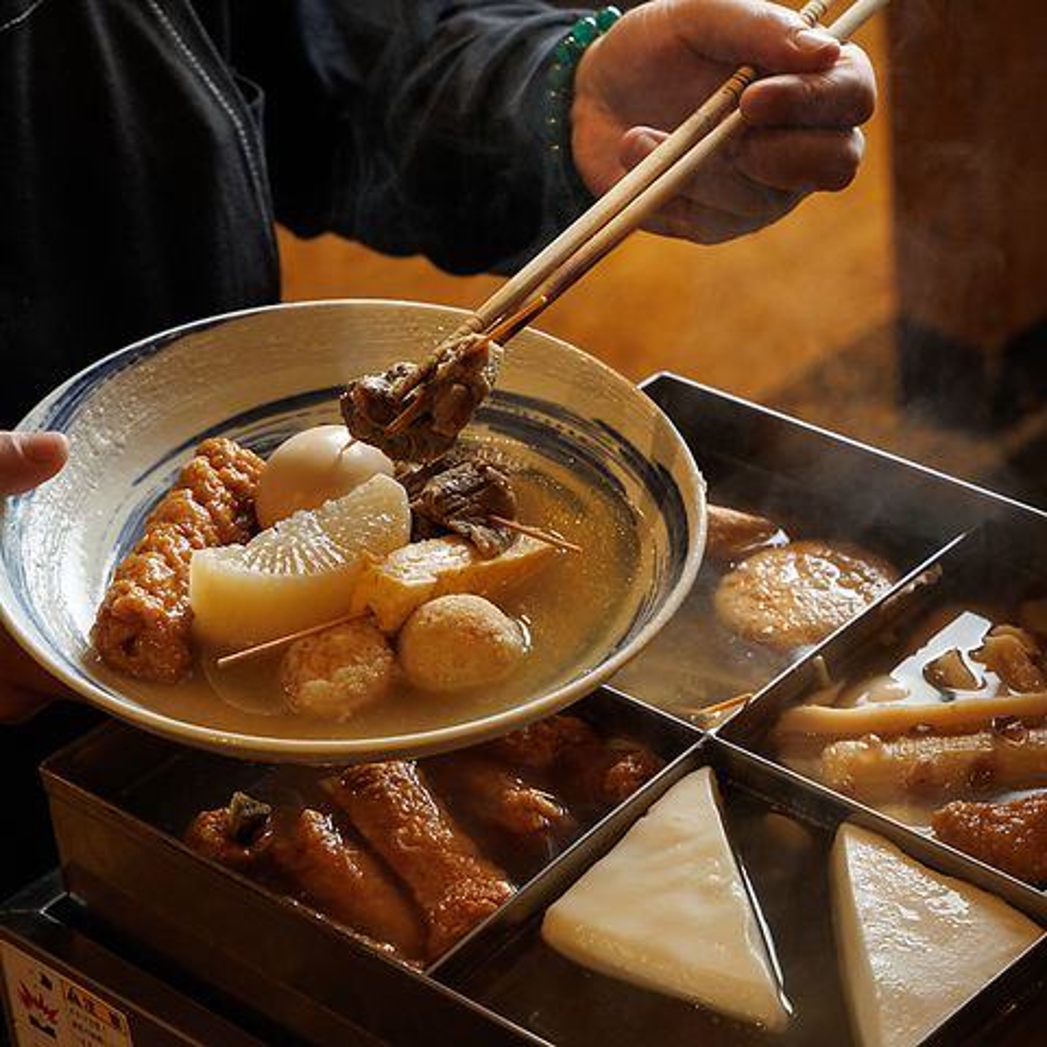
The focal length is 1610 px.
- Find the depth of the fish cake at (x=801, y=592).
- In this image, the depth of the fish cake at (x=801, y=592) is roughly 0.624 m.
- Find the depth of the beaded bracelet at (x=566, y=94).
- In this image, the depth of the beaded bracelet at (x=566, y=94) is roughly 0.717 m.
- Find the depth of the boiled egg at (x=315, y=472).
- In this image, the depth of the boiled egg at (x=315, y=472) is roughly 0.583 m.
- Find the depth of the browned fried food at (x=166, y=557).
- In this image, the depth of the browned fried food at (x=166, y=557) is roughly 0.551 m.
